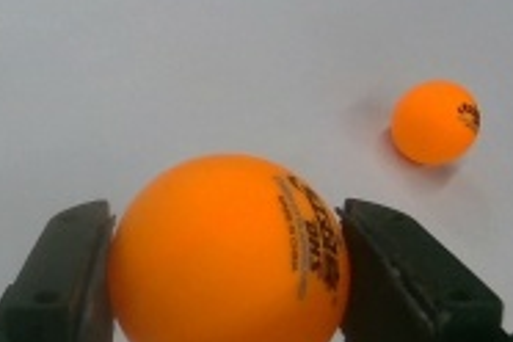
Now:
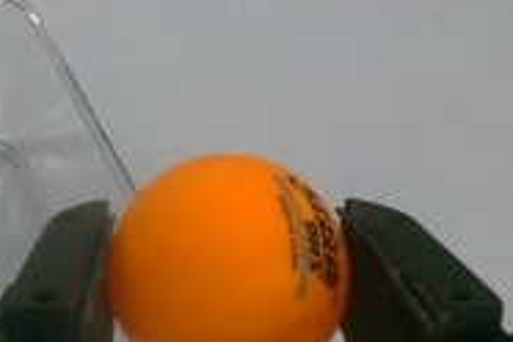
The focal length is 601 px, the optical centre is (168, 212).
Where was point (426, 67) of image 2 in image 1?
[172, 20]
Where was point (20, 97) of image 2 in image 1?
out of view
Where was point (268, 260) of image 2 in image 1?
moved
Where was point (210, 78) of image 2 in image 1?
out of view
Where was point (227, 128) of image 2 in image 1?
out of view
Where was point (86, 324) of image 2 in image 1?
on the gripper
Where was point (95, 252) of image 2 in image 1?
on the gripper
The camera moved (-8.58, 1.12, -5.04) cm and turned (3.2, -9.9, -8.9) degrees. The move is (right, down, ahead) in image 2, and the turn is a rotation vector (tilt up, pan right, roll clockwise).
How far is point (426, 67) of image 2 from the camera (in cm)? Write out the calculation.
Same point in image 1: (172, 20)
Lens distortion: small
With the camera's turn undone = (172, 20) rotated by (-3.2, 9.9, 8.9) degrees = (303, 64)
Disparity in x = 303 - 426 = -123 px
Pixels from centre = 303 - 168 = 135 px
Depth = (focal length * move right - pixels from centre * move ahead) / disparity = (601 * (-8.58) - 135 * (-5.04)) / (-123) = (-5156.58 - (-680.4)) / (-123) = -4476.18 / (-123) = 36.4 cm
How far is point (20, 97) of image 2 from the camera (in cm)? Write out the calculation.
Same point in image 1: out of view, so can't triangulate
Estimated depth: about 27.5 cm
